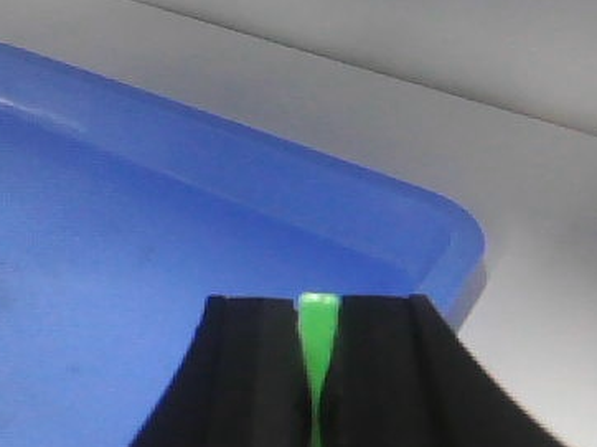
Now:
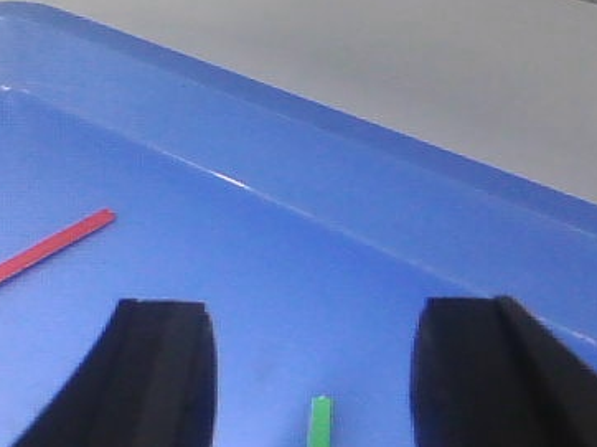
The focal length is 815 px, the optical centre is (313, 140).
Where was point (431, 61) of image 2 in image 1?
[280, 103]
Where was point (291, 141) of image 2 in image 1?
[176, 130]
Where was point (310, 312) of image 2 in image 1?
[180, 225]
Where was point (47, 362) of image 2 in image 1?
[7, 243]
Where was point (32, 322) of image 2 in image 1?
out of view
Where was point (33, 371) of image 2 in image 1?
out of view
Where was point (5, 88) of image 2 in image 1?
out of view
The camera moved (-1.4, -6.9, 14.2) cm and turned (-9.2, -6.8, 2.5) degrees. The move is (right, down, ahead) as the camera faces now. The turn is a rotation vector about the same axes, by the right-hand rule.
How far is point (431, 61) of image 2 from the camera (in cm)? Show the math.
Same point in image 1: (280, 103)
Lens distortion: small
Corrected for the turn = (280, 103) rotated by (9.2, 6.8, -2.5) degrees = (373, -31)
Shift in y = -31 - 61 = -92 px
Pixels from centre = -31 - 140 = -171 px
Depth = (focal length * move down - pixels from centre * move ahead) / shift = (815 * (-6.9) - (-171) * 14.2) / (-92) = (-5623.5 - (-2428.2)) / (-92) = -3195.3 / (-92) = 34.7 cm
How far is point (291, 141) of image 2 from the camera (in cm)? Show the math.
Same point in image 1: (176, 130)
Lens distortion: small
Corrected for the turn = (176, 130) rotated by (9.2, 6.8, -2.5) degrees = (270, 3)
Shift in y = 3 - 141 = -138 px
Pixels from centre = 3 - 140 = -137 px
Depth = (focal length * move down - pixels from centre * move ahead) / shift = (815 * (-6.9) - (-137) * 14.2) / (-138) = (-5623.5 - (-1945.4)) / (-138) = -3678.1 / (-138) = 26.7 cm
